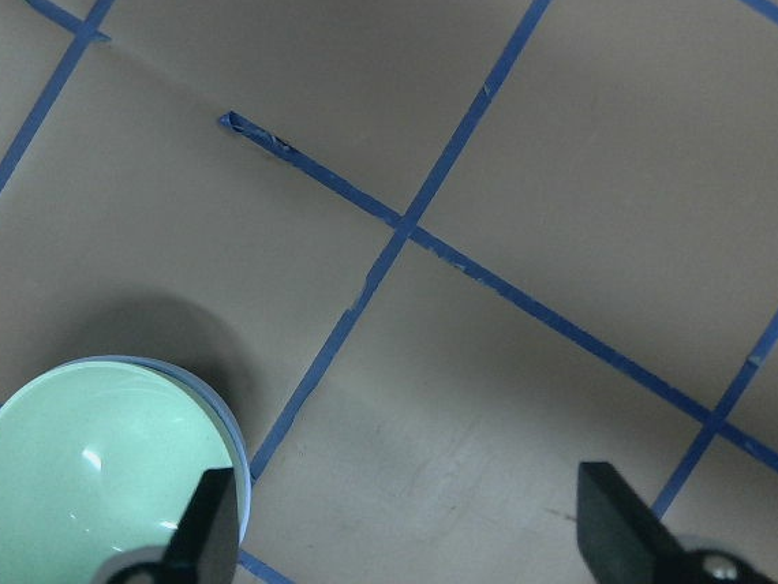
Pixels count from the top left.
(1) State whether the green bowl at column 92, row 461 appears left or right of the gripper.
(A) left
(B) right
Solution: (A)
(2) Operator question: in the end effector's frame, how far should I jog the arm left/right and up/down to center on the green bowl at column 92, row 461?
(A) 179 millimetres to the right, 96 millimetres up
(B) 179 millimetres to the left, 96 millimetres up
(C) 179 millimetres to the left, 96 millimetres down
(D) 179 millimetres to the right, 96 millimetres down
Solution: (C)
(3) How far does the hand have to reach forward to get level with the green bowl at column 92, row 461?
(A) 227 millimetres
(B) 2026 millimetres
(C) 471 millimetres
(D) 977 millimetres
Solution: (A)
